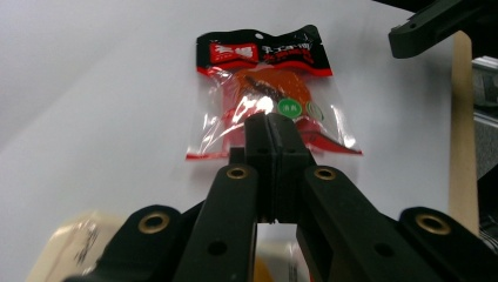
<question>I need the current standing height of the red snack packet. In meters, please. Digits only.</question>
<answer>0.025</answer>
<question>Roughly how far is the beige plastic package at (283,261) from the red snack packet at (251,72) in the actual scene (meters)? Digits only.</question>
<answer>0.136</answer>
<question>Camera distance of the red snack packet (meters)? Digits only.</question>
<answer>0.200</answer>
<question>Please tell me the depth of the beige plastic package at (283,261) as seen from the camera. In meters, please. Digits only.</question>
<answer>0.134</answer>
